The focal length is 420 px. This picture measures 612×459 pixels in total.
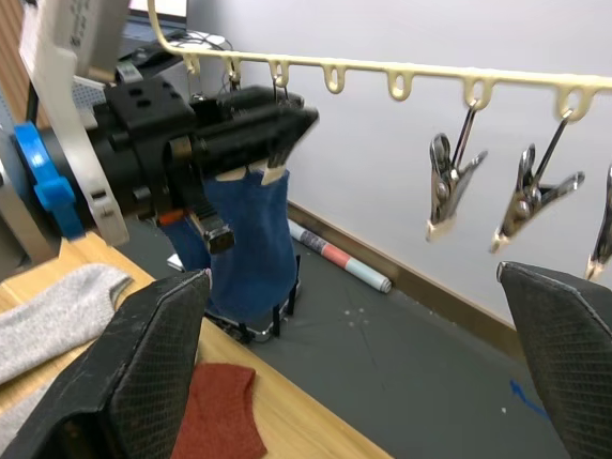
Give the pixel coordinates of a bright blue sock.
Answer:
[250,242]

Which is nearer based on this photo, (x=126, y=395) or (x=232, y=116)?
(x=126, y=395)

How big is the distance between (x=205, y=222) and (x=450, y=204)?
0.137 m

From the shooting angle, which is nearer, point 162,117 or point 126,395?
point 126,395

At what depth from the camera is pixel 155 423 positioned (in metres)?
0.071

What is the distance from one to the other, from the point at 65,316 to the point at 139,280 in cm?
7.5

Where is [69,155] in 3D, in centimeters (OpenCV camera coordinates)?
(-9.4, -2.9, 16.8)

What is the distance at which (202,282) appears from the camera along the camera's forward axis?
10.1 cm

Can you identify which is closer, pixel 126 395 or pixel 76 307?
pixel 126 395

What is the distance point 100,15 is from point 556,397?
19.0 centimetres

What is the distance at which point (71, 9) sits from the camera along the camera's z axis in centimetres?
15.3

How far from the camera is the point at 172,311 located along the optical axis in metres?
0.081

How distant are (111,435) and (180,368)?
23 mm

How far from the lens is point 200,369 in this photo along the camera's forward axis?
1.208ft

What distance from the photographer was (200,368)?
1.211 feet

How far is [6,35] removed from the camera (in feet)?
1.424

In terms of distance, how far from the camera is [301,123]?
232 millimetres

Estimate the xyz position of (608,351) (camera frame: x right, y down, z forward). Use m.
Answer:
(0.049, 0.020, 0.064)
